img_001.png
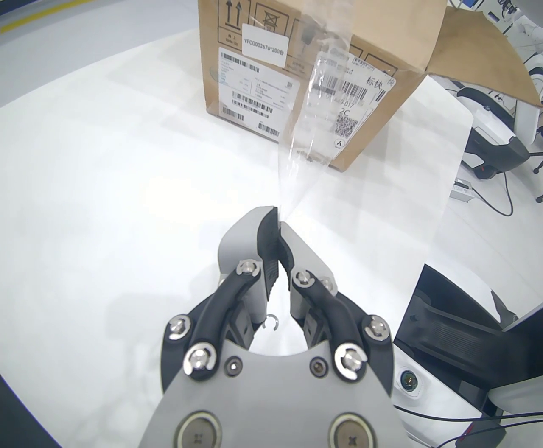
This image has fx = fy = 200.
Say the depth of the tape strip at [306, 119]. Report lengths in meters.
0.147
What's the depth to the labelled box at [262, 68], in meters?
0.231
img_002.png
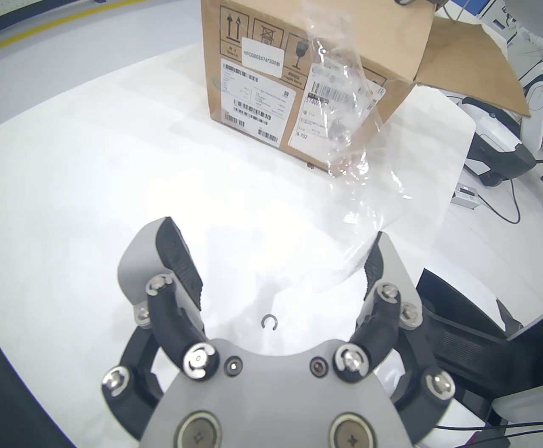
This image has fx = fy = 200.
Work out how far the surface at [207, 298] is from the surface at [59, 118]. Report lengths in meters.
0.337
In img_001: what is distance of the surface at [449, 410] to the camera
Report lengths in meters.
0.489
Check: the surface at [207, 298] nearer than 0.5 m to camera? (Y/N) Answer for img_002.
Y
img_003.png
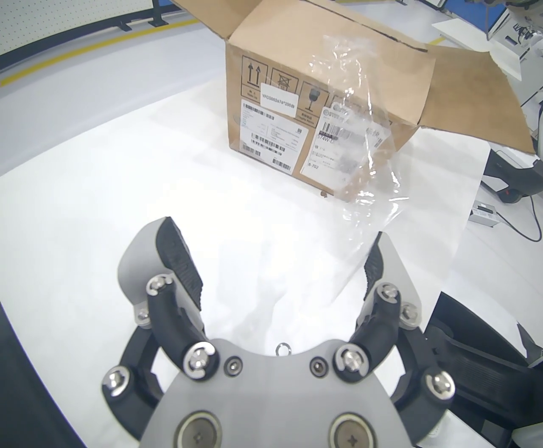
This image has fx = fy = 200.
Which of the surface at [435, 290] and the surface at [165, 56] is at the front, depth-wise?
surface at [435, 290]
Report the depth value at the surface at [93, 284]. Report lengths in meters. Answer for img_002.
0.207
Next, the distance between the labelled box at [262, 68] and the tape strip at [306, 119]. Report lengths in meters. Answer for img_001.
0.140
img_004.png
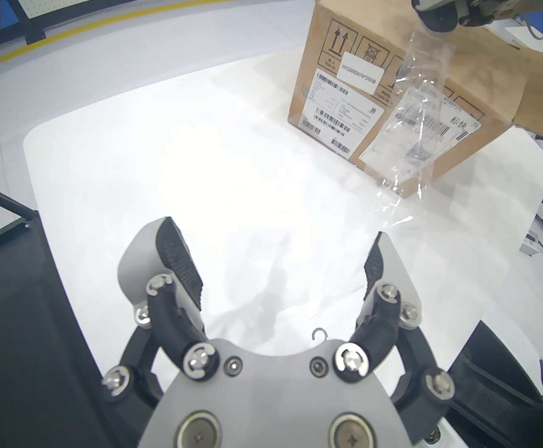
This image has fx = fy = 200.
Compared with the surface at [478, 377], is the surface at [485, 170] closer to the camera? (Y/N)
Y
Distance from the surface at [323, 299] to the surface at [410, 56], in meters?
0.275
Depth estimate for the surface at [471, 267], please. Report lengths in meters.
0.296
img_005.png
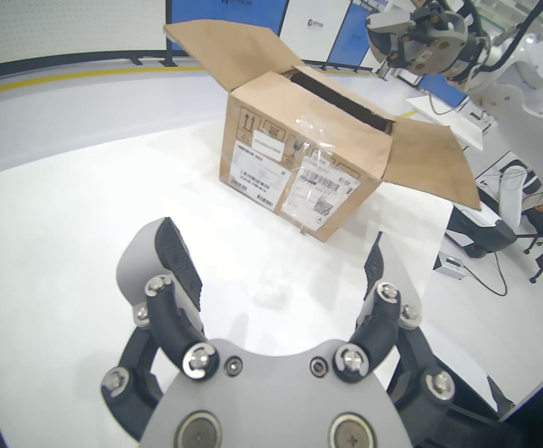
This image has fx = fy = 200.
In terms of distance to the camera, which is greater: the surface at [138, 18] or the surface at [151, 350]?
surface at [138, 18]
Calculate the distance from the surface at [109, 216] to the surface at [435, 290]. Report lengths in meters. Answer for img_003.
0.494
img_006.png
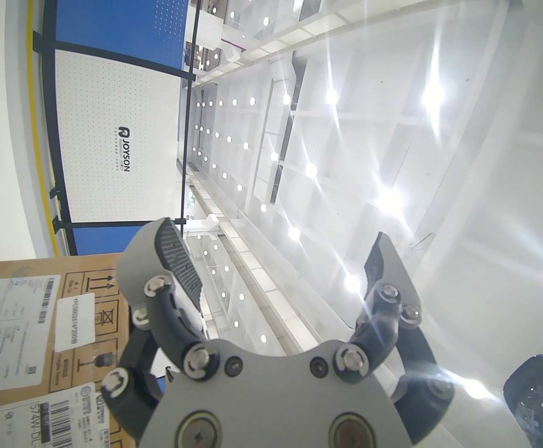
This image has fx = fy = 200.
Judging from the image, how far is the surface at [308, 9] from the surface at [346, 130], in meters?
2.594
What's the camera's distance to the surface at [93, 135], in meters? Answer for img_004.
0.275
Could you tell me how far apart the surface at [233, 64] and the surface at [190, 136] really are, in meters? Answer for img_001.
0.110
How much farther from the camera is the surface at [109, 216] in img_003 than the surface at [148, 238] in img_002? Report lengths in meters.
0.182
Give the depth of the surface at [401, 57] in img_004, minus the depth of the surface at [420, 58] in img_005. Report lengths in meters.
-0.053
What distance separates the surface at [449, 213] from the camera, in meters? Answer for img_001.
1.287
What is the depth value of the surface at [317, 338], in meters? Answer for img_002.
0.237
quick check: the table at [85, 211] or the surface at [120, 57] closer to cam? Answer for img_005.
table at [85, 211]
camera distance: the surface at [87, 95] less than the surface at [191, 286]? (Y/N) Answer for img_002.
N
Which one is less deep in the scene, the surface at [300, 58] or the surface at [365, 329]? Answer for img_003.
surface at [365, 329]
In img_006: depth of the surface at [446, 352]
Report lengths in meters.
3.059
